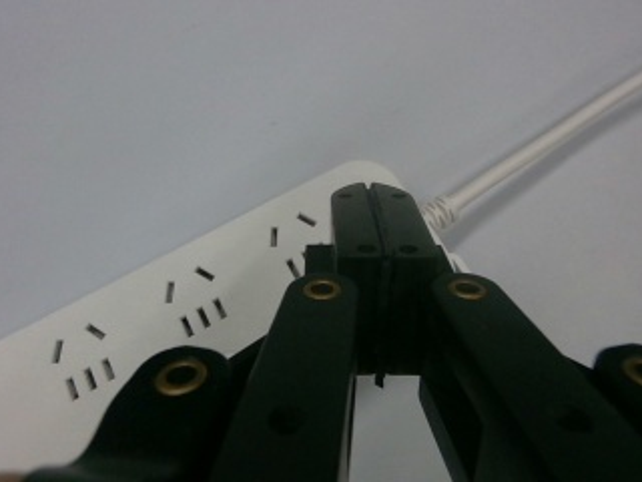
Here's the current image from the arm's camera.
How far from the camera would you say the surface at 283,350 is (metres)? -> Around 0.065 m.
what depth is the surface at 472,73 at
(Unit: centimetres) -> Its depth is about 22.7 cm.
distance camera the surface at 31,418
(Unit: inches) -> Roughly 5.8 in.
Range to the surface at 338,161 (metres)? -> The camera is 0.212 m from the surface at 338,161.
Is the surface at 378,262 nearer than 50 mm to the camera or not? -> no
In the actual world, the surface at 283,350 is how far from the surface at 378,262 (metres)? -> It's about 0.031 m.
